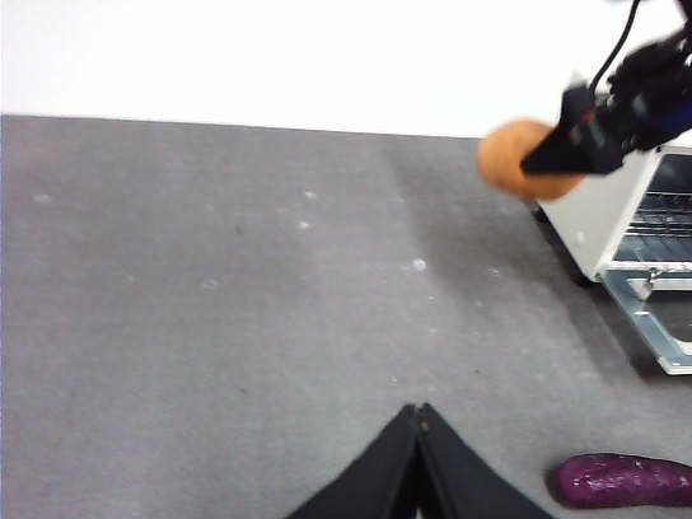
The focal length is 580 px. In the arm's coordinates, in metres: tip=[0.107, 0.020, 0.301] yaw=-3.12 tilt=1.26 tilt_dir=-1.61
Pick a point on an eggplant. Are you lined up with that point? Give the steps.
Eggplant: at (636, 481)
Going straight down, the gripper lands: below the picture
Error right in the picture ~ 0.222 m
Error up in the picture ~ 0.191 m
Picture right, in the arm's axes = (cos(yaw), sin(yaw)) = (cos(-3.12), sin(-3.12)) = (-1.000, -0.022)
Picture up, in the arm's axes = (-sin(yaw), cos(yaw)) = (0.022, -1.000)
Move = error right * picture right + error up * picture up = 0.222 * (-1.000, -0.022) + 0.191 * (0.022, -1.000) = (-0.218, -0.196) m
Target = tip + move = (0.107, 0.020) + (-0.218, -0.196) = (-0.111, -0.176) m
Length of the move = sqrt((-0.218)**2 + (-0.196)**2) = 0.293 m
Lined up (within 0.02 m)? 0.293 >= 0.02, so no
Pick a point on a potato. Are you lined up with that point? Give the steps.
Potato: at (522, 155)
Going straight down, the gripper lands: below the picture
Error right in the picture ~ 0.106 m
Error up in the picture ~ 0.378 m
Picture right, in the arm's axes = (cos(yaw), sin(yaw)) = (cos(-3.12), sin(-3.12)) = (-1.000, -0.022)
Picture up, in the arm's axes = (-sin(yaw), cos(yaw)) = (0.022, -1.000)
Move = error right * picture right + error up * picture up = 0.106 * (-1.000, -0.022) + 0.378 * (0.022, -1.000) = (-0.098, -0.380) m
Target = tip + move = (0.107, 0.020) + (-0.098, -0.380) = (0.009, -0.360) m
Length of the move = sqrt((-0.098)**2 + (-0.380)**2) = 0.392 m
Lined up (within 0.02 m)? 0.392 >= 0.02, so no
